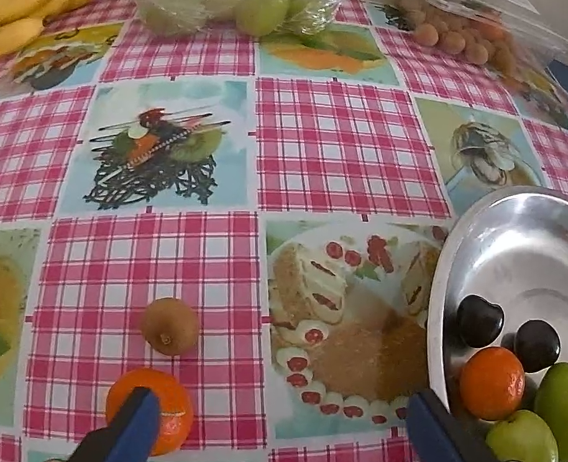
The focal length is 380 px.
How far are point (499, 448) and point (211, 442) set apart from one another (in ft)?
0.441

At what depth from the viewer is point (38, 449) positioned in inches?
5.23

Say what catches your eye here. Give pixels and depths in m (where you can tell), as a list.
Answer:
- orange (168, 410)
- brown kiwi (169, 326): 0.154 m

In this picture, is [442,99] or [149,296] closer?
[149,296]

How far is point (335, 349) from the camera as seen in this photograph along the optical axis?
0.179 meters

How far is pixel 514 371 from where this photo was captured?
15.1 centimetres

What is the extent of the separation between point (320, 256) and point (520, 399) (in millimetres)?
130

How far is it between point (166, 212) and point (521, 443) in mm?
218

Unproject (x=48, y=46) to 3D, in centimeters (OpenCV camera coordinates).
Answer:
(-23.1, -19.5, 29.9)

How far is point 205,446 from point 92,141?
203mm

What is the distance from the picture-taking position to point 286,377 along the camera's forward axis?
16.9 cm

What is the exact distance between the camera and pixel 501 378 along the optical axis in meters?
0.149

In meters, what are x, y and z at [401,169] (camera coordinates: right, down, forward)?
(0.078, -0.043, 0.247)

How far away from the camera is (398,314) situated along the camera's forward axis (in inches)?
7.58

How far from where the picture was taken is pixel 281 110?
260mm

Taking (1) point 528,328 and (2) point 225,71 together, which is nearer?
(1) point 528,328

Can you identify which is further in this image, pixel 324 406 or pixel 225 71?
pixel 225 71

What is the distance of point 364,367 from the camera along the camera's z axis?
17.6cm
